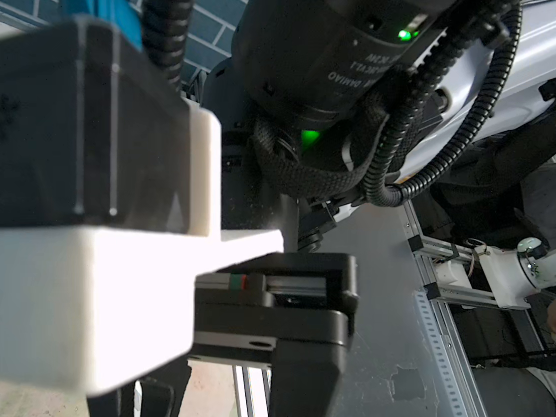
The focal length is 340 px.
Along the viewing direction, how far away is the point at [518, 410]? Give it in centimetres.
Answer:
The point at [518, 410] sits about 83.8 cm away.
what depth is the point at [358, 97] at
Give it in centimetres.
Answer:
Roughly 13.0 cm from the viewpoint.
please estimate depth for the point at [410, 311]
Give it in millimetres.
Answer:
The point at [410, 311] sits about 668 mm away.
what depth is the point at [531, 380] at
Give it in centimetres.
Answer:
Close to 92.2 cm.
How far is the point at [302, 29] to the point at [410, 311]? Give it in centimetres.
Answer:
Around 64.4 cm, point to point.
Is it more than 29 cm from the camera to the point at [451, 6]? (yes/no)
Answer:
No.
